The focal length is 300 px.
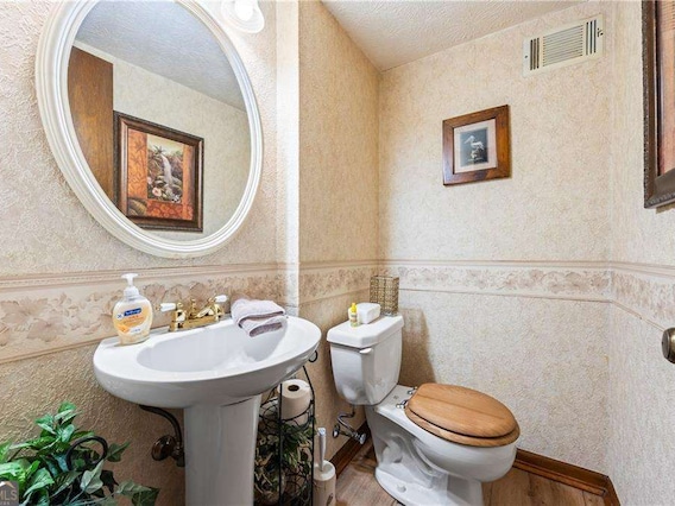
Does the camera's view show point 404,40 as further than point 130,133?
Yes

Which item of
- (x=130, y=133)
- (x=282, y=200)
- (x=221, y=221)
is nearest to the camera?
(x=130, y=133)

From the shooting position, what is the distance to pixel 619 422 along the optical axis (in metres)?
1.18

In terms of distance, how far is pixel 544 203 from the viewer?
1440 millimetres

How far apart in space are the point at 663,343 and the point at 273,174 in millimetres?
1174

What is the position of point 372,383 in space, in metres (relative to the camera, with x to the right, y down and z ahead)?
(0.14, 0.55, 1.28)

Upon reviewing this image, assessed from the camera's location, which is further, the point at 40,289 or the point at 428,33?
the point at 428,33

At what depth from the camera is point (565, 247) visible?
4.61 ft

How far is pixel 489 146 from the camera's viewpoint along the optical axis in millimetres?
1537

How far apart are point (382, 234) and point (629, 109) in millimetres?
1111

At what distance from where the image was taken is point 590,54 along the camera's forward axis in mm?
1358

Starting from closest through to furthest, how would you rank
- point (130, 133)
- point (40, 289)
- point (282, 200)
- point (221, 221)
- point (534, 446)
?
point (40, 289) < point (130, 133) < point (221, 221) < point (282, 200) < point (534, 446)

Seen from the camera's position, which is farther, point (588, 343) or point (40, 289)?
point (588, 343)

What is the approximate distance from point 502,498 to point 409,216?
1340 millimetres

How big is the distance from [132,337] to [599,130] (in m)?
1.89

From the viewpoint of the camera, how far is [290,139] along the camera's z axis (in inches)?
47.8

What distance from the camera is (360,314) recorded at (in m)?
1.39

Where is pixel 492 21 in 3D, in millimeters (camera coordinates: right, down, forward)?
(723, -1087, 1457)

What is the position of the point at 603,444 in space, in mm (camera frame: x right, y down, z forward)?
(1124, 816, 1343)

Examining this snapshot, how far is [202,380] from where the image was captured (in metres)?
0.53

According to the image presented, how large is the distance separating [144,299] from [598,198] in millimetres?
1752

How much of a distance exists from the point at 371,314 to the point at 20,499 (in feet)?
3.81

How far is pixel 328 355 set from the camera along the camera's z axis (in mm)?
1394
